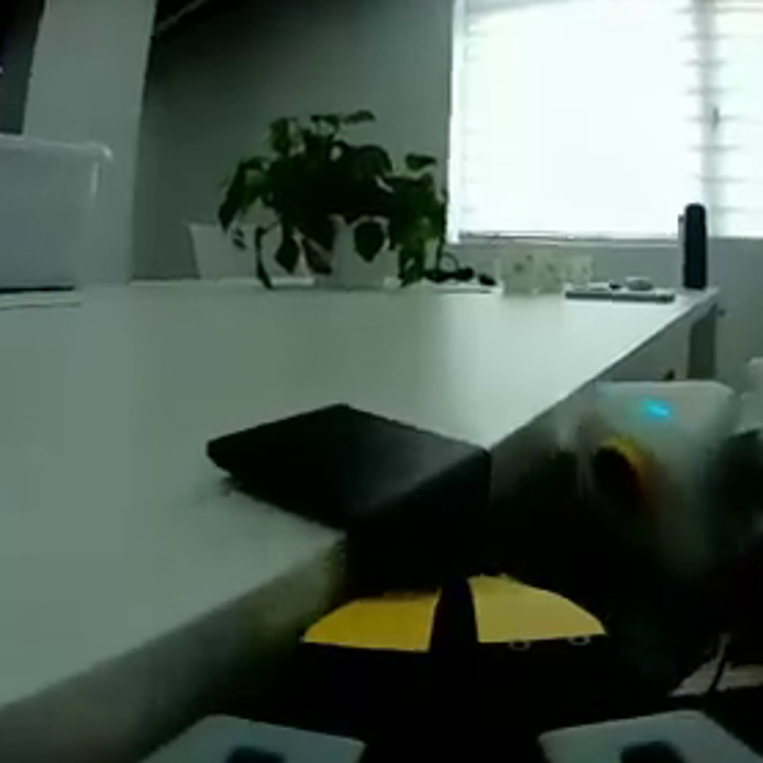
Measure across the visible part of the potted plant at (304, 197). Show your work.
True span ≈ 38.6 cm
Endpoints: (223, 199), (440, 195)
Span in pixels = √((440 - 223)² + (199 - 195)²) = 217 px
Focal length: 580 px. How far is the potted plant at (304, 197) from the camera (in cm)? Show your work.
Depth = focal length · true span / span in pixels = 580 · 38.6 / 217 = 103.2 cm
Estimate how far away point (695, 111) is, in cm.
215.2
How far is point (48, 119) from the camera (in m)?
2.32
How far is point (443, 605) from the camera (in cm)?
9.0
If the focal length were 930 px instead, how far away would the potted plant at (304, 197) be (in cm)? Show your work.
Depth = focal length · true span / span in pixels = 930 · 38.6 / 217 = 165.4 cm
